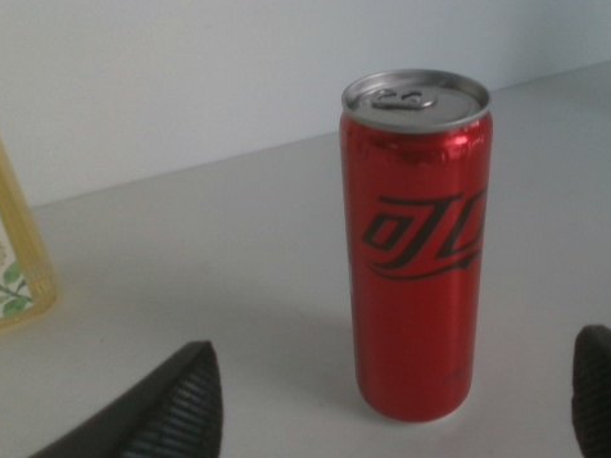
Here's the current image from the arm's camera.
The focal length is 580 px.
If the camera image were flipped horizontally, on which side of the bottle at (13, 276) would the red can at (415, 123) appear, left or right?
=> left
With view-space z negative in front of the camera, would the bottle at (13, 276) or the red can at (415, 123) have a z of greater magnitude? Answer the bottle at (13, 276) or the red can at (415, 123).
=> the bottle
If a sonar at the camera pinged, whose echo would come back last, the red can at (415, 123) or the bottle at (13, 276)?
=> the bottle
In a left-right mirrored copy of this photo, which side shows the bottle at (13, 276), left or right?
=> right
If the red can at (415, 123) were pushed sideways toward the image's nearest edge, would it go left or right?
=> right
